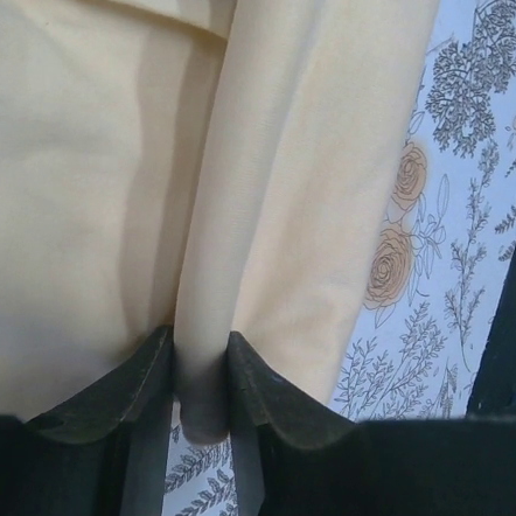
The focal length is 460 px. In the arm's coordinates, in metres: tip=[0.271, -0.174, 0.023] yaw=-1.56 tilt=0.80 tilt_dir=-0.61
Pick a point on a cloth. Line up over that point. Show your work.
Cloth: at (30, 143)
Spot straight below the gripper: (189, 334)
Offset right in the picture ≈ -0.047 m
Offset up in the picture ≈ 0.061 m
Picture right, in the arm's axes = (cos(yaw), sin(yaw)) = (cos(-1.56), sin(-1.56)) = (0.011, -1.000)
Picture up, in the arm's axes = (-sin(yaw), cos(yaw)) = (1.000, 0.011)
Move = offset right × picture right + offset up × picture up = -0.047 × (0.011, -1.000) + 0.061 × (1.000, 0.011) = (0.060, 0.048) m
New position = tip + move = (0.271, -0.174) + (0.060, 0.048) = (0.331, -0.126) m
Distance to move = √(0.060² + 0.048²) = 0.077 m
Lined up before moving (within 0.02 m)? 0.077 ≥ 0.02, so no
